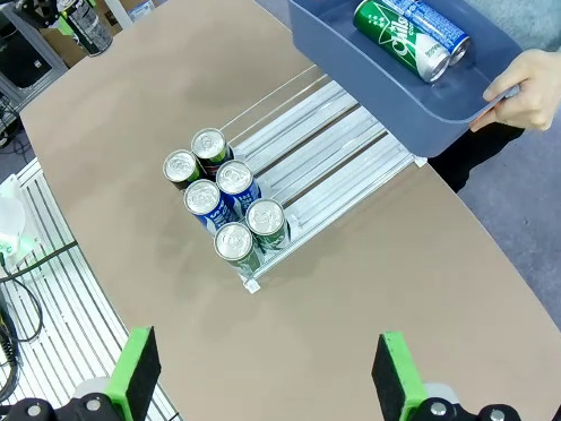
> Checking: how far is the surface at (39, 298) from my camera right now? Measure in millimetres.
822 mm
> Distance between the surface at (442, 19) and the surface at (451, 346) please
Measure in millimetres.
500 mm
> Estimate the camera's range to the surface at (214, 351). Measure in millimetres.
630 mm
